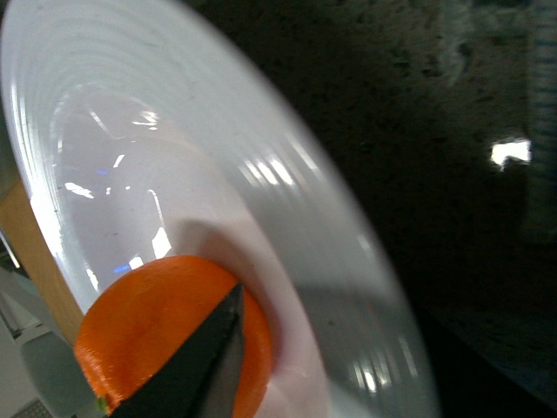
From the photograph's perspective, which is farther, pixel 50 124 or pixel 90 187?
pixel 90 187

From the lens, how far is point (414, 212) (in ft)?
0.278

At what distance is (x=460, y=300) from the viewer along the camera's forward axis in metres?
0.086

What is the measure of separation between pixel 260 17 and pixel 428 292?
8.5cm

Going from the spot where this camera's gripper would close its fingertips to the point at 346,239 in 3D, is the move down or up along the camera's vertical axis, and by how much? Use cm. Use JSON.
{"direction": "up", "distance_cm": 1.8}

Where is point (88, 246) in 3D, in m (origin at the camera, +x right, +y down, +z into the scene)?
(-0.100, 0.018, 0.181)

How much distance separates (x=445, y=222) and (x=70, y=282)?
0.666 feet

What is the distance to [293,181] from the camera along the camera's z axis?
62mm

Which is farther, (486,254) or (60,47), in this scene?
(60,47)

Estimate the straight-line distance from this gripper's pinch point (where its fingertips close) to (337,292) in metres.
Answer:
0.034

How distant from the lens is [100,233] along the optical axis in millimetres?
178

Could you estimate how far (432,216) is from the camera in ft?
0.270

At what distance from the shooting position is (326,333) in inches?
2.93

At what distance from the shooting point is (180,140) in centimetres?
12.0

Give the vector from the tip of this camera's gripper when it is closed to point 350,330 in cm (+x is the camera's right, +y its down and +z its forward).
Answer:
(0.6, 0.1, -3.2)

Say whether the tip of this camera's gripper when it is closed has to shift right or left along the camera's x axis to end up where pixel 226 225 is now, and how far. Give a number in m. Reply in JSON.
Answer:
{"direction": "left", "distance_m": 0.027}

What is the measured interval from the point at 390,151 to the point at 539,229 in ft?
0.112

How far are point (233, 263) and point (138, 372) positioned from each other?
48mm

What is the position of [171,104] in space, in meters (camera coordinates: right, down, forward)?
(-0.023, -0.024, 0.075)

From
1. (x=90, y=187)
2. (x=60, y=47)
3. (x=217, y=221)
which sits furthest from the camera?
(x=90, y=187)

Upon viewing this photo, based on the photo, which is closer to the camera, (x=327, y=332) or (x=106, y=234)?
(x=327, y=332)

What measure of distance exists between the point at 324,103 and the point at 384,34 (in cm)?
2.2

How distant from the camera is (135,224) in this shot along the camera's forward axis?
0.169 metres

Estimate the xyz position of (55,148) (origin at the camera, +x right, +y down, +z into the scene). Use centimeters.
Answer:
(-9.6, -2.8, 14.7)

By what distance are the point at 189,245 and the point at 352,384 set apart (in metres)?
0.096

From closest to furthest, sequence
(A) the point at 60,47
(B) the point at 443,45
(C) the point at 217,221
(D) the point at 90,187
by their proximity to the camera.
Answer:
(B) the point at 443,45
(A) the point at 60,47
(C) the point at 217,221
(D) the point at 90,187

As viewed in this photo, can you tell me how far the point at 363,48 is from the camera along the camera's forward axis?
77mm
